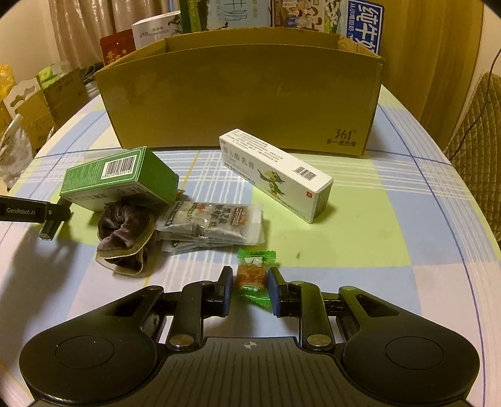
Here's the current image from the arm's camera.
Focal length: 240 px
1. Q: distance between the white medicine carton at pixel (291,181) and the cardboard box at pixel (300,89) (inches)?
4.0
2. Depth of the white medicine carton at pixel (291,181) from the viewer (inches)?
7.4
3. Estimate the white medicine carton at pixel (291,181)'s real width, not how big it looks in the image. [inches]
1.7
